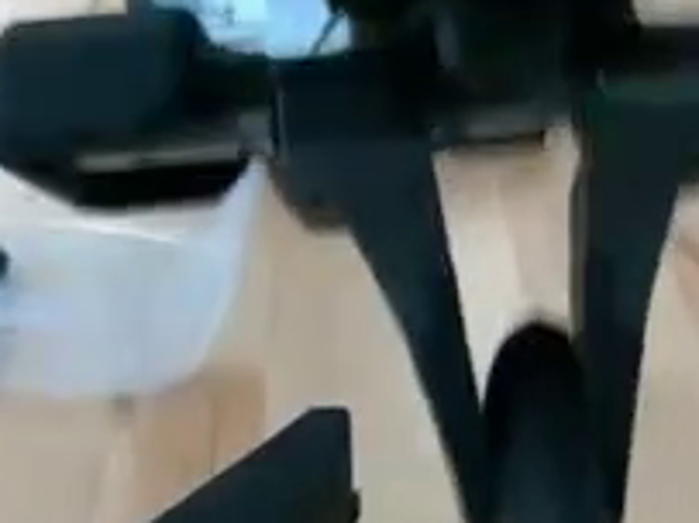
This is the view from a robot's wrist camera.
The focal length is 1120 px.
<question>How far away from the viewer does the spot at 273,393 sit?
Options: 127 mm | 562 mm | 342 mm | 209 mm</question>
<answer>342 mm</answer>
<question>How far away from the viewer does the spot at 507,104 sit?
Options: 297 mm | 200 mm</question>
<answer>200 mm</answer>
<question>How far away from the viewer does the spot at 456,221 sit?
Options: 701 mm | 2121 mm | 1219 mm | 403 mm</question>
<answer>403 mm</answer>
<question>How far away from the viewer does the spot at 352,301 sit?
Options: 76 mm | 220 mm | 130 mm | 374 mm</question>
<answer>374 mm</answer>
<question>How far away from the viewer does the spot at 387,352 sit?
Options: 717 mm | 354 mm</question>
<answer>354 mm</answer>
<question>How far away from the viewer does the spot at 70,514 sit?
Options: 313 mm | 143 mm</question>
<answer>313 mm</answer>
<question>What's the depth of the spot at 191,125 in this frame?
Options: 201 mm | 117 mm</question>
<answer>201 mm</answer>
